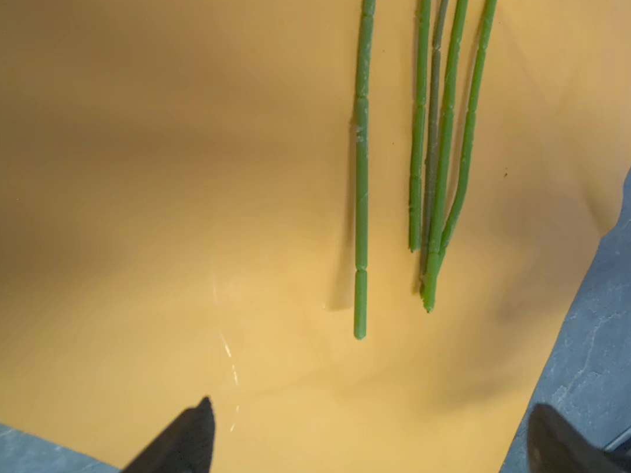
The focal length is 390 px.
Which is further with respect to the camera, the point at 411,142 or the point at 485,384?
the point at 485,384

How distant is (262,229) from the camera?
0.550 feet

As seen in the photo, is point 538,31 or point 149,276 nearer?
point 149,276

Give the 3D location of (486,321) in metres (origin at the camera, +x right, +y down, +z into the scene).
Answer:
(0.117, 0.054, 0.261)

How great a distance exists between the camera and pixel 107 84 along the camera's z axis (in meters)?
0.132

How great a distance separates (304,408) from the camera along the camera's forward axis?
194 mm

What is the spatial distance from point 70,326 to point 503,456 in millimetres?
303

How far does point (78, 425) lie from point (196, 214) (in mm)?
75

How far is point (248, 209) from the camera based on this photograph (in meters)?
0.163

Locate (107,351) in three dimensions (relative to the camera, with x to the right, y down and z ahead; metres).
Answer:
(-0.070, 0.036, 0.147)

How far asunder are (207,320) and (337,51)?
12.0cm

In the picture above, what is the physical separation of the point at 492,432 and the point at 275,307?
209 mm

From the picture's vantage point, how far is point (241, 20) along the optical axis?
5.86 inches

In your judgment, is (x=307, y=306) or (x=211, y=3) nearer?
(x=211, y=3)

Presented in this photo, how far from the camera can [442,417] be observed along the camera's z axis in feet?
0.822

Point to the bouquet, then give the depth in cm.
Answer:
(361, 135), 18.1 cm

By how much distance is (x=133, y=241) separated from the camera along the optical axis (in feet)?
0.474

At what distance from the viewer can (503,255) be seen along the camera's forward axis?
0.262m
